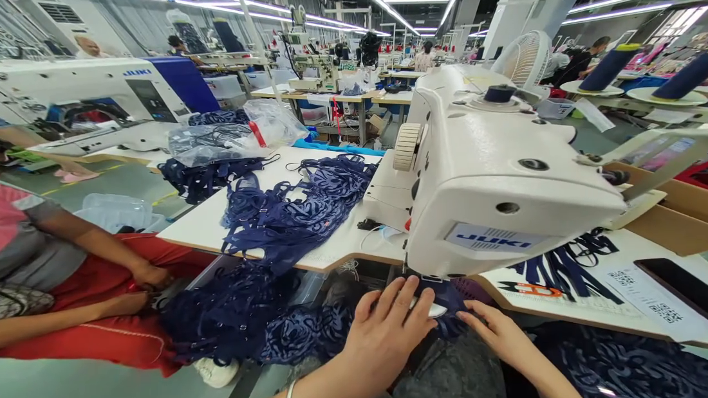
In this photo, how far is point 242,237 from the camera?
47.2cm

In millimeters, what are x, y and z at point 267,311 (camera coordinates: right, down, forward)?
(-252, 435, 609)

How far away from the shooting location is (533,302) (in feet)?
1.12

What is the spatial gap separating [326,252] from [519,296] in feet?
1.30

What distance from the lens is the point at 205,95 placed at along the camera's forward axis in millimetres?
1111

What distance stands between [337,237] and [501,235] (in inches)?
16.02

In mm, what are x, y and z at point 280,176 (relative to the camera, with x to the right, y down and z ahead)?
(-241, -97, 699)

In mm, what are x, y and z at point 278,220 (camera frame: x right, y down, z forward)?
(-160, 61, 451)

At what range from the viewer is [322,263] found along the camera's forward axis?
0.43 meters

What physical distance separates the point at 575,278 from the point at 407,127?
521 millimetres

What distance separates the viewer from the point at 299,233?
43.9 centimetres

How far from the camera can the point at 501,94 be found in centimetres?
15.6

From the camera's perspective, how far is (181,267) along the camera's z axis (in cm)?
97.1

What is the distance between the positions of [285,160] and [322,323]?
2.211ft

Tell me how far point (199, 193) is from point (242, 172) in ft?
0.61

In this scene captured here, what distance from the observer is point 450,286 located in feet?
0.88

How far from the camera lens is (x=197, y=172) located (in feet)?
2.34

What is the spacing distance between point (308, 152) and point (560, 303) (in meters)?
0.88
